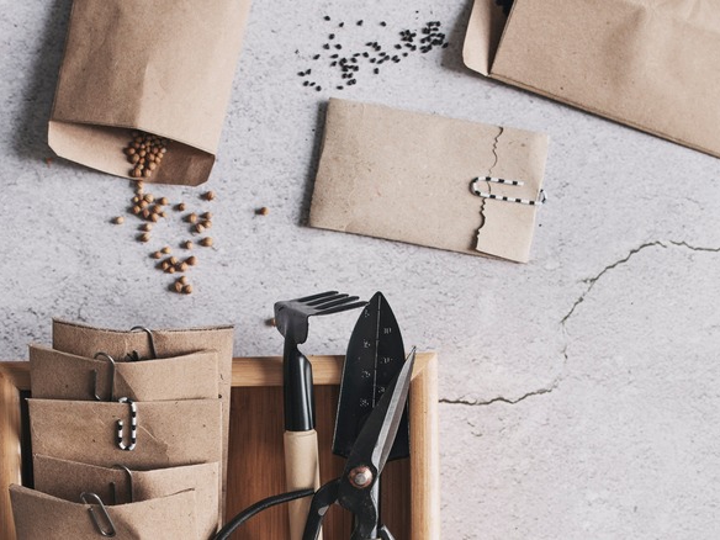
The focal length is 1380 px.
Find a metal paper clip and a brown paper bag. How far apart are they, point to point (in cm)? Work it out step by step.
Metal paper clip: pixel (504, 197), depth: about 82.8 cm
Brown paper bag: pixel (425, 180), depth: about 82.7 cm
Difference in the image plane: about 4.8 cm
Depth difference = 82.8 - 82.7 = 0.1 cm
Straight-line distance = sqrt(difference in the image plane^2 + depth difference^2) = sqrt(4.8^2 + 0.1^2) = 4.8 cm
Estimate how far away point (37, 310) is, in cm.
81.6
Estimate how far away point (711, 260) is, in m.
0.849
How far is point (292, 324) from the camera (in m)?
0.758
